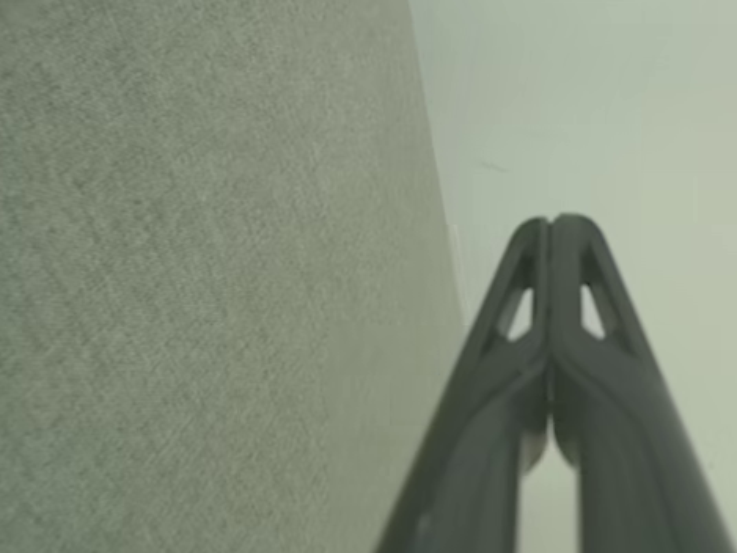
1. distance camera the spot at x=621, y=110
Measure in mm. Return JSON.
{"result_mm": 505}
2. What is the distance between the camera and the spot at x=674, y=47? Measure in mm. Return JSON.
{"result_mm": 477}
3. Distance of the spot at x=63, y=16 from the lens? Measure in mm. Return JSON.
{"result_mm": 200}
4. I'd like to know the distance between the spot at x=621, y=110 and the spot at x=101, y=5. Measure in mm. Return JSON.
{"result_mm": 384}
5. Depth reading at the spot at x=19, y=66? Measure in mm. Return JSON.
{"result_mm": 190}
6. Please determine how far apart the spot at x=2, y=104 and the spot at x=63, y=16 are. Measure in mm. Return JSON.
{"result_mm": 30}
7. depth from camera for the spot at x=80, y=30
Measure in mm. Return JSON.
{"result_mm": 206}
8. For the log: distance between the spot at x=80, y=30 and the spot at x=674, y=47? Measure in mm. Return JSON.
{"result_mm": 396}
